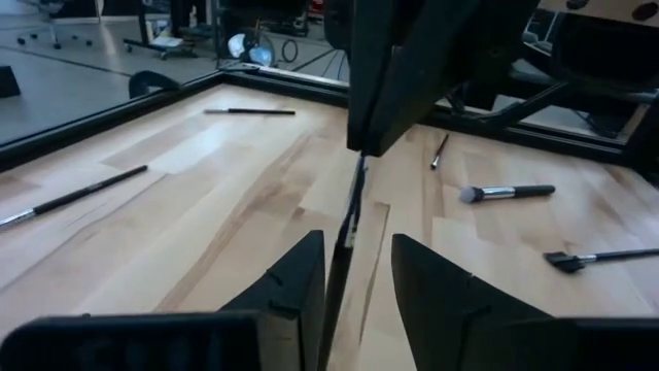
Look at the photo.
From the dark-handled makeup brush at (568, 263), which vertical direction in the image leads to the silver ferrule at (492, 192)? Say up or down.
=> up
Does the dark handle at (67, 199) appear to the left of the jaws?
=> yes
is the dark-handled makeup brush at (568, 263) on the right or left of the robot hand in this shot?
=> right
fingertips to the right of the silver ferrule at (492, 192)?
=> no
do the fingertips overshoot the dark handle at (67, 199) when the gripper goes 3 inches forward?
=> no
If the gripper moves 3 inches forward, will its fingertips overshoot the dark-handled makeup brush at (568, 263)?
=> no
